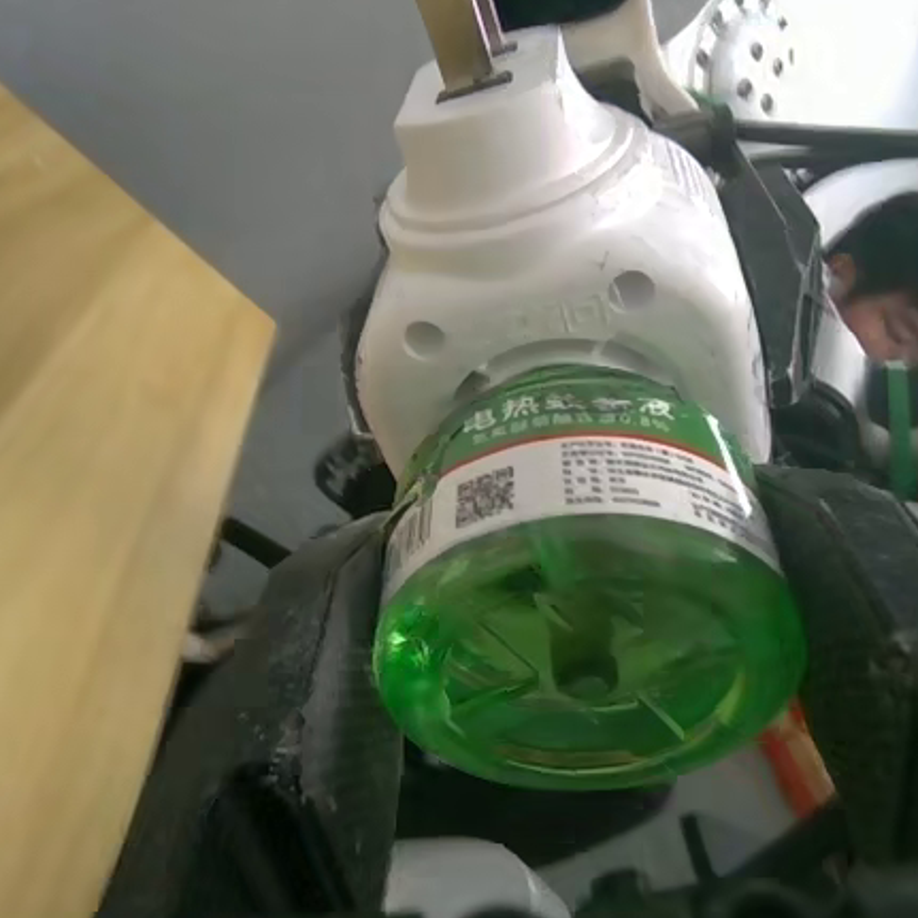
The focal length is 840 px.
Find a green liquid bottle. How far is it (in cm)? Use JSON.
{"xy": [584, 597], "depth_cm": 8.0}
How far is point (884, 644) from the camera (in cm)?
6.3
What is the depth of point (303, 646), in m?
0.073
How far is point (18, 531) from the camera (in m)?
0.280
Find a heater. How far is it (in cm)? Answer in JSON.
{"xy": [548, 256], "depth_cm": 9.7}
